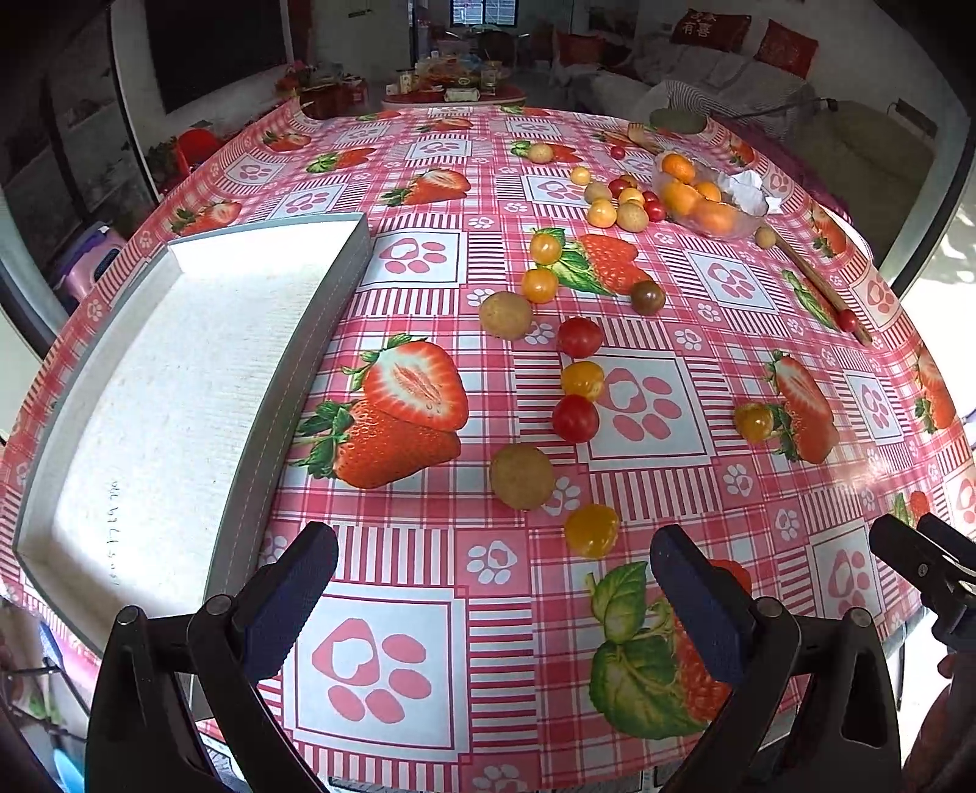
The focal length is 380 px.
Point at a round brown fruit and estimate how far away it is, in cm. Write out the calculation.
Pixel: (520, 474)
Edges: (522, 443), (522, 509)
Size in the image = 509 - 443 = 66 px
Actual size ≈ 2.6 cm
Distance from the camera = focal length × actual size / size in the image = 380 × 2.6 / 66 = 15.0 cm
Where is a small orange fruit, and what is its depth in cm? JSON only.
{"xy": [706, 188], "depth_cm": 28.8}
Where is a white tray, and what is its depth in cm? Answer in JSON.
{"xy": [208, 365], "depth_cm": 18.3}
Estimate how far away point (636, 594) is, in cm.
13.5
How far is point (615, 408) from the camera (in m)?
0.181
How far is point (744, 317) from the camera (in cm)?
22.8
